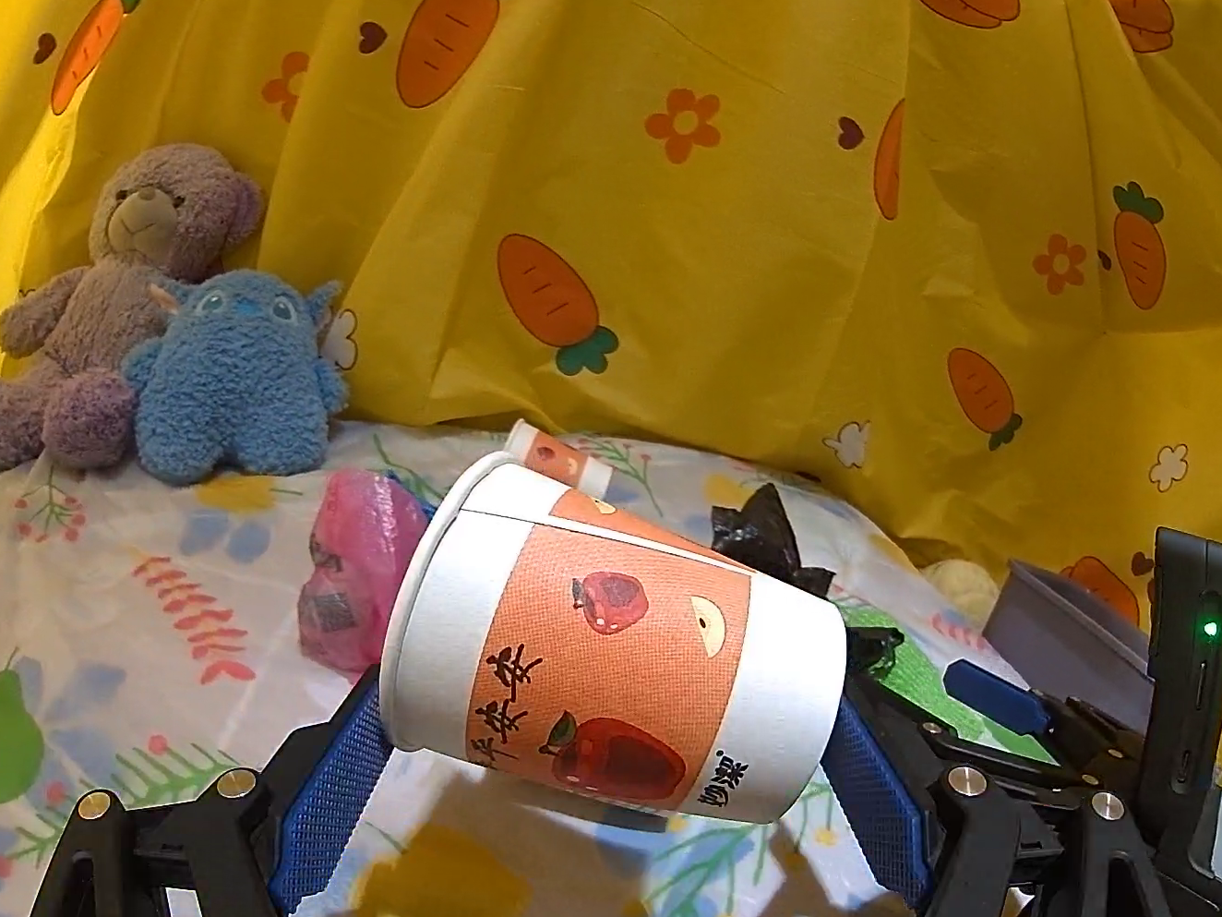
The breadth of the cup at 608,663 is about 0.06m.
